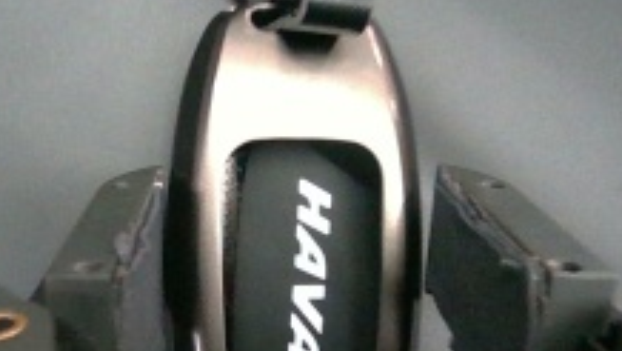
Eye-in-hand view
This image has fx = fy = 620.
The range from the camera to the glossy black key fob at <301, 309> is 88 millimetres.
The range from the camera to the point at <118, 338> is 67 millimetres.
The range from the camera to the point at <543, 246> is 76 millimetres.
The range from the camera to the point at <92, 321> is 66 millimetres.
